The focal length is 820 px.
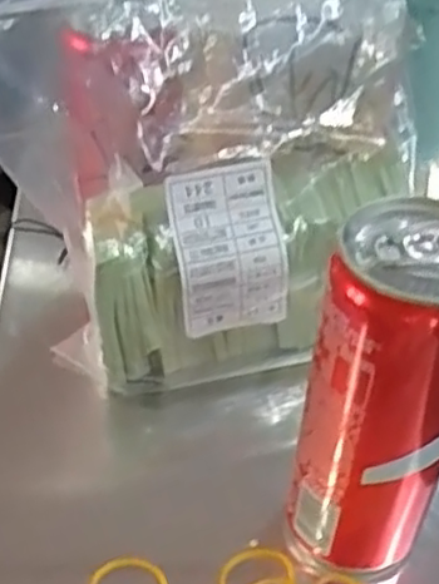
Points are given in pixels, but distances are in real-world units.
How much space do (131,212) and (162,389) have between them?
0.09 metres

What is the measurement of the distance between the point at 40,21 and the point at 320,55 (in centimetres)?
13.3

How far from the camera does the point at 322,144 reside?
393mm

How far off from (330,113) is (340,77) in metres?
0.03

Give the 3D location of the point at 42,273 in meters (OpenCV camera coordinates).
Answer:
(-0.205, -0.020, 0.955)

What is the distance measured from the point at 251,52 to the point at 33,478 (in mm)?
272

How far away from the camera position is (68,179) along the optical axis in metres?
0.37

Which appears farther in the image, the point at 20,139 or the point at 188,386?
the point at 188,386

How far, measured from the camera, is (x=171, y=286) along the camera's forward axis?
0.38 m

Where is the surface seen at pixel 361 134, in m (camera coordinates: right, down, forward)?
(0.064, -0.070, 0.397)

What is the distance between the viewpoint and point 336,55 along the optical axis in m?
0.42

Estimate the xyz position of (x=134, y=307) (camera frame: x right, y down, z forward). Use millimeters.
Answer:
(-40, 8, 388)

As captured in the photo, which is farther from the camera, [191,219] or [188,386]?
[188,386]

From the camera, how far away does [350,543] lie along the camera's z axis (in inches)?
13.00

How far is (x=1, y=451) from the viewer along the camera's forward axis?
19.32 inches

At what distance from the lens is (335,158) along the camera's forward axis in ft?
1.29

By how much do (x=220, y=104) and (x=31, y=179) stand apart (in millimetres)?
91

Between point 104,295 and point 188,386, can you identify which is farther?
point 188,386

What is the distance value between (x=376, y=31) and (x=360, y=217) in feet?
0.59

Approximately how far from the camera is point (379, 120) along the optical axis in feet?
1.32

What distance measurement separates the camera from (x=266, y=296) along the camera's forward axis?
392mm
